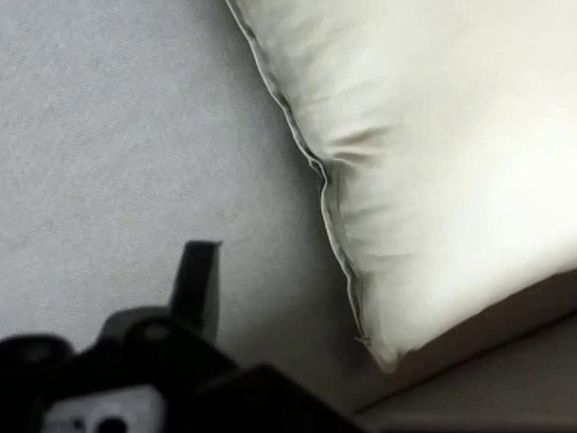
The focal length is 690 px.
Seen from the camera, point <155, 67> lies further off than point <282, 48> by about 8 centimetres.
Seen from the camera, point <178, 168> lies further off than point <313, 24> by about 11 centimetres.
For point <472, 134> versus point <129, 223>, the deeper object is point <129, 223>.
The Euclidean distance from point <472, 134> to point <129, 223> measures 26 centimetres.
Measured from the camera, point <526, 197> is 48 centimetres away.
